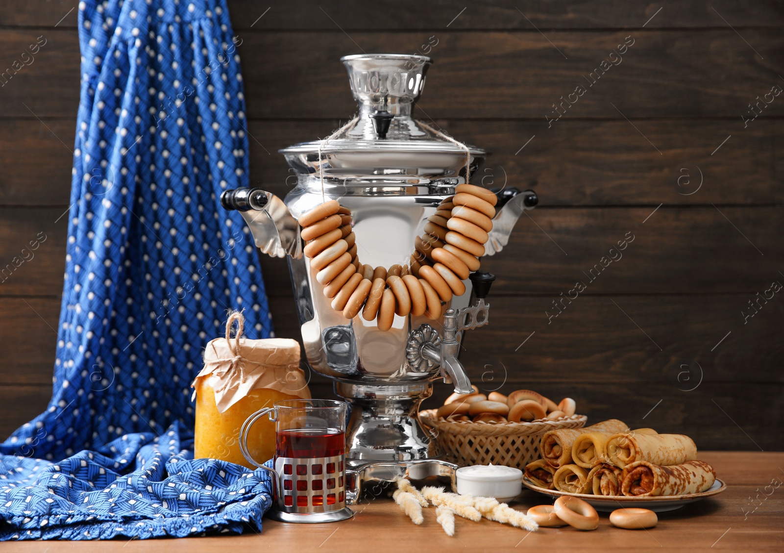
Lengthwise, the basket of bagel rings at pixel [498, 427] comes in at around 15 cm.
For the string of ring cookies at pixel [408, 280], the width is 15 cm.
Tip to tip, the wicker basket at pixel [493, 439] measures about 14 cm.
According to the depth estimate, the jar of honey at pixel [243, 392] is 102 cm from the camera.
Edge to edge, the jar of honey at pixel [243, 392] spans 10 cm.
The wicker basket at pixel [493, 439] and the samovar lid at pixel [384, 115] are 32 cm apart.
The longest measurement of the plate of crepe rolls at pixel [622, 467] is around 17 cm.
